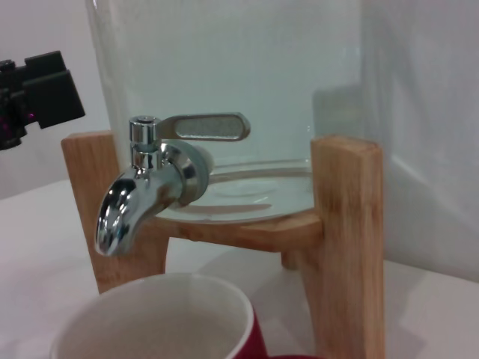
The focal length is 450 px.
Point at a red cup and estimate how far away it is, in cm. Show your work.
Position in the image: (167, 315)
Edges: (75, 316), (255, 316)
Apparent span = 255 − 75 = 180 px
Real span ≈ 7.9 cm
Depth = focal length × real span / apparent span = 450 × 7.9 / 180 = 19.8 cm
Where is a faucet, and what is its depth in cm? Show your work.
Position in the image: (167, 175)
Edges: (95, 250), (199, 114)
Apparent span = √((199 − 95)² + (250 − 114)²) = 171 px
Real span ≈ 7.2 cm
Depth = focal length × real span / apparent span = 450 × 7.2 / 171 = 18.9 cm
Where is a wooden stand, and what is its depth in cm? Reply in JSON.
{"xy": [331, 241], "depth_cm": 22.9}
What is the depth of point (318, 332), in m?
0.270
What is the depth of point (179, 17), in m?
0.207
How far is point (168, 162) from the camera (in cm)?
21.1
